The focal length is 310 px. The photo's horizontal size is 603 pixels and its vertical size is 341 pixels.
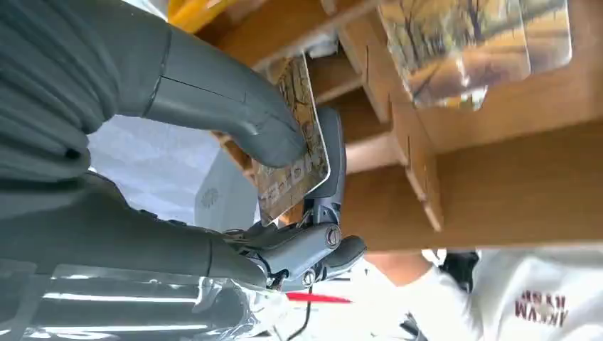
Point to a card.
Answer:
(313, 158)

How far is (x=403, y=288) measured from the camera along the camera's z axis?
2.081ft

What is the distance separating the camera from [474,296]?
663 millimetres

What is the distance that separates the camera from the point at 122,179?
293.5 cm
